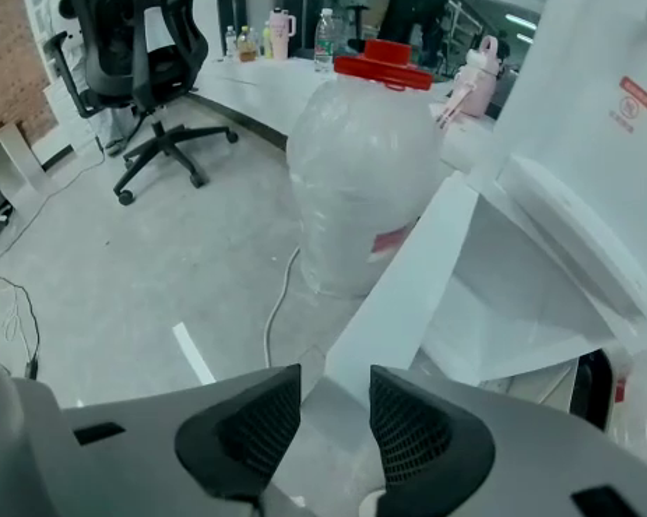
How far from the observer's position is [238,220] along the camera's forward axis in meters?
0.72

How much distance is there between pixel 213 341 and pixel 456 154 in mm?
740

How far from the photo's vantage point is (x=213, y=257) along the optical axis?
62.5 cm

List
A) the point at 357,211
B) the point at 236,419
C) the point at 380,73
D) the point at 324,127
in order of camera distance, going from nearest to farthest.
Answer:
1. the point at 236,419
2. the point at 380,73
3. the point at 324,127
4. the point at 357,211

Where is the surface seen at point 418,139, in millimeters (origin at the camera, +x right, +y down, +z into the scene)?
(127, -165, 251)

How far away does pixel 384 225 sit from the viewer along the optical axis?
1.137 feet

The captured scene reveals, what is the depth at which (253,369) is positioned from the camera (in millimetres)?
443

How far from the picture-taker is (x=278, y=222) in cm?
71.1

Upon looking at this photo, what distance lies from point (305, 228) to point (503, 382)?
632mm

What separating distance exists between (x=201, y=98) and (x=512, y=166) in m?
2.31

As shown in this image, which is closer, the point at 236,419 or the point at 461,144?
the point at 236,419

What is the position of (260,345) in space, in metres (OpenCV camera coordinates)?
(-0.154, 0.210, 0.477)

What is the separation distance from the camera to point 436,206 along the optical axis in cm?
17.6

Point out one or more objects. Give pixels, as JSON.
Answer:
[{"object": "red cap", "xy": [379, 60]}]

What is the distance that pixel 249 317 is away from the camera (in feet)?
1.70

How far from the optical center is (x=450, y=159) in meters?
0.43

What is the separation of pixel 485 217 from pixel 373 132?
6.68 inches

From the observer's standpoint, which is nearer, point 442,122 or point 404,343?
point 404,343
